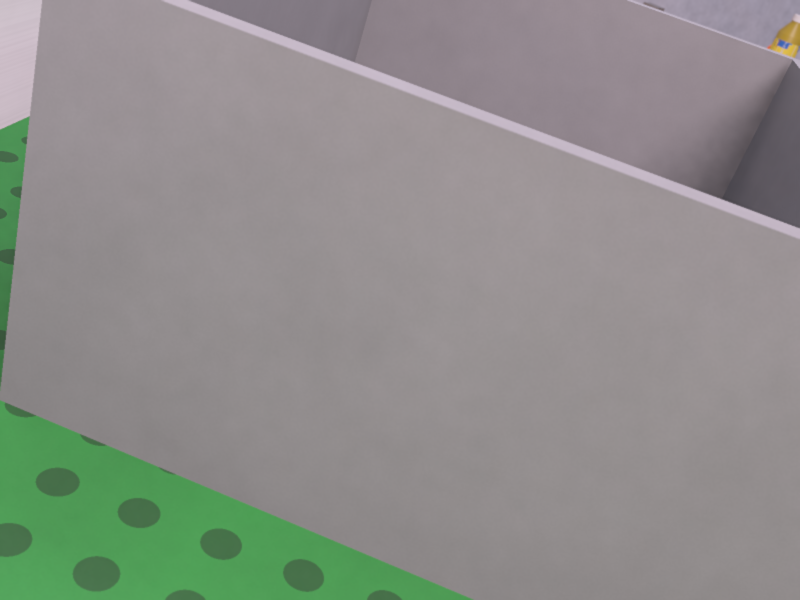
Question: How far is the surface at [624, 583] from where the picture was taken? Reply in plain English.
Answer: The z-distance from the camera to the surface at [624, 583] is 32.0 cm.

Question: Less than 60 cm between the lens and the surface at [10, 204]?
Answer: yes

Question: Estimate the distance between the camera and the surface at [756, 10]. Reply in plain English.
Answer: In this image, the depth of the surface at [756, 10] is roughly 428.7 cm.

